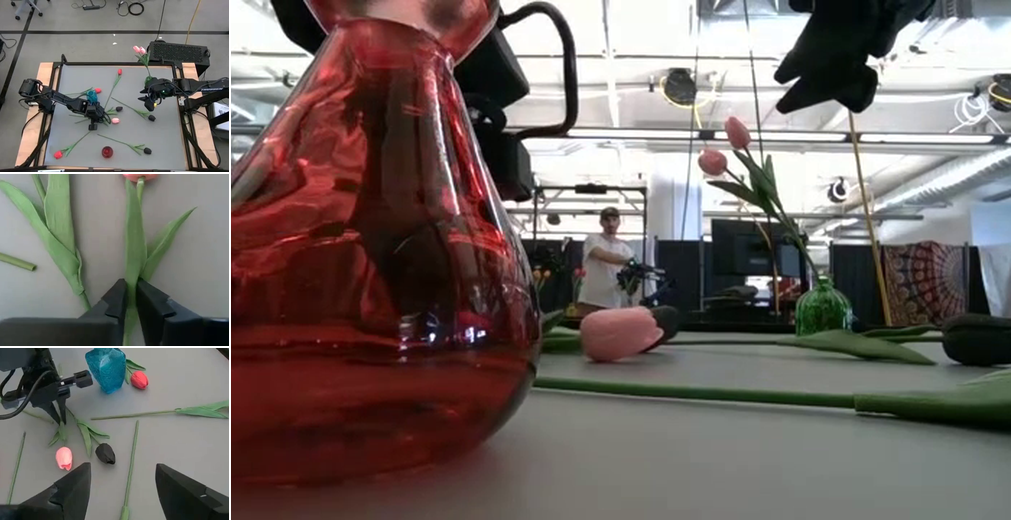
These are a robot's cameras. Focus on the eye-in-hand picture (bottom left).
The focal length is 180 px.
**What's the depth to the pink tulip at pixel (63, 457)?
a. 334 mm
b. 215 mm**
a.

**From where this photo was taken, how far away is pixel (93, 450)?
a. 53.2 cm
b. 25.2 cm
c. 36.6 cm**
c.

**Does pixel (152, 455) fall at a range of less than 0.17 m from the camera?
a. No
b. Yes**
a.

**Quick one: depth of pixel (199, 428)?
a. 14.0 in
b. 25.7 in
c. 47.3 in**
a.

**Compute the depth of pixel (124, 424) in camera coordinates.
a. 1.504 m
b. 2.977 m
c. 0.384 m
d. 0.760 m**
c.

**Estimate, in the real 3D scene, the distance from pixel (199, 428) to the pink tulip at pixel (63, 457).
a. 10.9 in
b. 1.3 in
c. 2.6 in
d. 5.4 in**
a.

